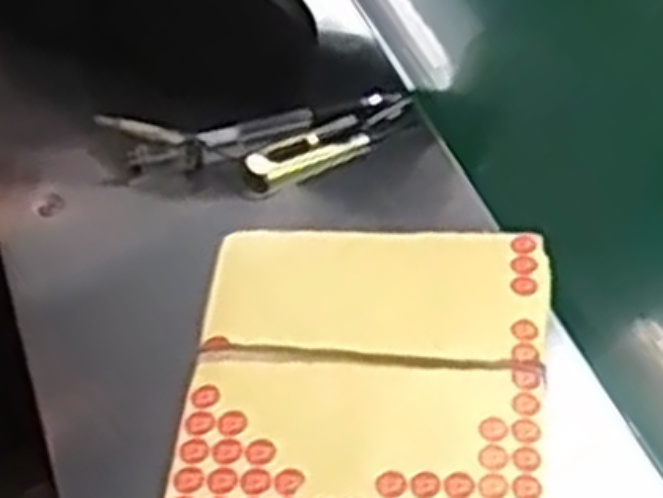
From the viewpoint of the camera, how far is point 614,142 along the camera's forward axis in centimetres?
184.4

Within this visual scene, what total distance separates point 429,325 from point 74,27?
0.931 ft

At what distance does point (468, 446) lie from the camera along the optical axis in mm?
511

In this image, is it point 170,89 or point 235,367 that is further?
point 170,89

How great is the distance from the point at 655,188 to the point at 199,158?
4.339 ft

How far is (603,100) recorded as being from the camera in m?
1.842

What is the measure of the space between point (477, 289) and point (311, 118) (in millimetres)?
165

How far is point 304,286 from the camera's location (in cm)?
60.4

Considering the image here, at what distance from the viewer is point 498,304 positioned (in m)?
0.576

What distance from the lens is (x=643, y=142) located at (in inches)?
72.71

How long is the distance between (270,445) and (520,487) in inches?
4.22

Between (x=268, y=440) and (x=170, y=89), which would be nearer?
(x=268, y=440)

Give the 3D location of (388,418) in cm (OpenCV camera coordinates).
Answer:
(2.4, 7.2, 51.9)

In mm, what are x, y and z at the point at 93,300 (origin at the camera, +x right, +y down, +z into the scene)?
(-228, 49, 1206)

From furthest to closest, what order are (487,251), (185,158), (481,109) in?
(481,109), (185,158), (487,251)

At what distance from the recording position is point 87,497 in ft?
2.949

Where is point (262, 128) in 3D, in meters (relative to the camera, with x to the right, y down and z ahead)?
(-0.039, -0.068, 0.701)

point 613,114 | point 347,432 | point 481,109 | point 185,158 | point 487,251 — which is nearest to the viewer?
point 347,432

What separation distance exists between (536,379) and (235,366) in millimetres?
134

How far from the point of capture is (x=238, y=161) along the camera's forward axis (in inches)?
26.69

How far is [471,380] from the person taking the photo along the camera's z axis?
531mm

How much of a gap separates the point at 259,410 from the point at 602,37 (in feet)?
4.499

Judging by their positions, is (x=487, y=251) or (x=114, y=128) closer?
(x=487, y=251)
